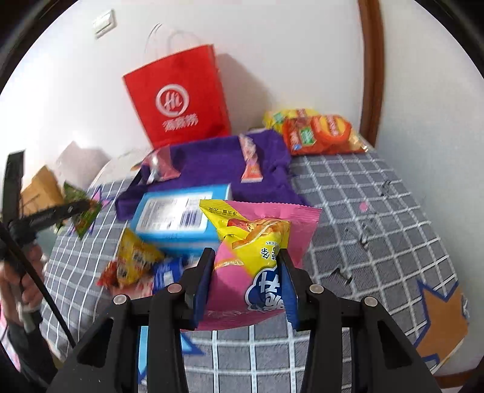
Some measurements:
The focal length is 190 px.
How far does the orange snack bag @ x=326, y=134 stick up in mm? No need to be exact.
approximately 67 mm
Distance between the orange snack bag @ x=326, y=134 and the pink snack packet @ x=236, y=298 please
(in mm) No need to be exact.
approximately 392 mm
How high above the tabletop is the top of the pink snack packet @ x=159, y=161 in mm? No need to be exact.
approximately 61 mm
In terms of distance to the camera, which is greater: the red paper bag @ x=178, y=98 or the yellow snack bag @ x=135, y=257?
the red paper bag
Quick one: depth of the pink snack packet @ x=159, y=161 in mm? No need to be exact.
approximately 378 mm
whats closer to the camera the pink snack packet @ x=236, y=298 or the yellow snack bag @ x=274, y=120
the pink snack packet
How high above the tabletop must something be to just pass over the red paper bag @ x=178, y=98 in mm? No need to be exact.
approximately 255 mm
